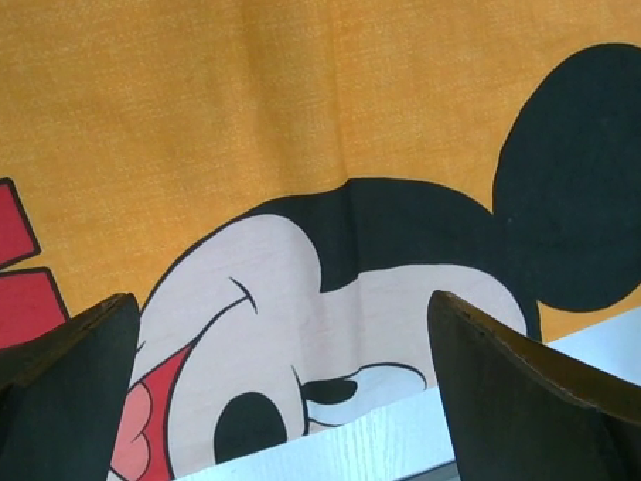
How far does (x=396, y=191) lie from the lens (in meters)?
0.272

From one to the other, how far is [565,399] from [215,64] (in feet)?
0.599

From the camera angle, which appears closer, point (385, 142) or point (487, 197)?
point (385, 142)

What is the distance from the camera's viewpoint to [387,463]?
0.351 m

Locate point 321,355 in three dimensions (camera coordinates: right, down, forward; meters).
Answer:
(0.000, 0.061, 0.294)

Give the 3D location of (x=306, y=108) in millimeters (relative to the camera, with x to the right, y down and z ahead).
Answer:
(-6, -57, 237)

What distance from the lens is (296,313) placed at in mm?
279

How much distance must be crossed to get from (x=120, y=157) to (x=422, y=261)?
0.528 feet

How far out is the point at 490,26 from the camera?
0.257 metres

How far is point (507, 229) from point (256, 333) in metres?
0.147

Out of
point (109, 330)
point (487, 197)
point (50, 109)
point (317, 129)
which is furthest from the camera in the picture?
point (487, 197)

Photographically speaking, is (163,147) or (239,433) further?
(239,433)

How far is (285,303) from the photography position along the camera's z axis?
27.4 centimetres

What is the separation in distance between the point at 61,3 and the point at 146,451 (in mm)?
214

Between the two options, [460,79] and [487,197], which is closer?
[460,79]

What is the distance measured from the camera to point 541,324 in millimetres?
348

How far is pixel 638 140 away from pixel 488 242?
0.103 metres

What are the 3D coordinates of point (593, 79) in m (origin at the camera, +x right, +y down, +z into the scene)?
(0.139, -0.082, 0.290)

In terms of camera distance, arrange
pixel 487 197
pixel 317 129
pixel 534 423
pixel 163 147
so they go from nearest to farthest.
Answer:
pixel 534 423 → pixel 163 147 → pixel 317 129 → pixel 487 197

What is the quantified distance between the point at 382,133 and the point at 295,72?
0.172 ft

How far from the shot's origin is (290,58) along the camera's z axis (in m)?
0.227

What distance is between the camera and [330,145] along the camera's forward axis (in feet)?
0.814

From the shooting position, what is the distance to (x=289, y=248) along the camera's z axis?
26.2 cm
